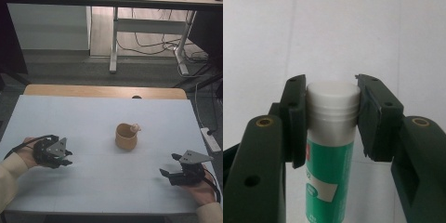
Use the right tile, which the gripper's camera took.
Operator: How far would I have to move to get from pixel (445, 34) to pixel (411, 126) in a straight line? (in centimetres) Tell me briefly.
Robot: 12.3 cm
Operator: depth of the green-and-white glue stick at (330, 153)
(in centimetres) Tell me briefly.
Robot: I'd estimate 10.8 cm.
Operator: Can you estimate how far pixel (251, 73) is from the green-and-white glue stick at (330, 153)? (in centimetres) Tell me briefly.
Robot: Looks like 11.6 cm.
Operator: Let me know the depth of pixel (239, 86). (in centimetres) Tell me briefly.
Robot: It's 17.7 cm away.
Operator: I need to know which is nearer the camera, pixel (251, 73) or pixel (365, 97). Tell me briefly.
Robot: That would be pixel (365, 97).
Operator: From where the camera is, is pixel (312, 72) the more distant one compared to pixel (411, 126)? True or false?
Robot: true
Operator: Estimate the real-world distance between pixel (381, 158) and pixel (365, 97). (in centimetres) Tell me briefly.
Robot: Looks like 3.0 cm.
Operator: Estimate the camera's range to pixel (381, 158). (in centimetres) Tell me briefly.
Robot: About 9.0 cm from the camera.
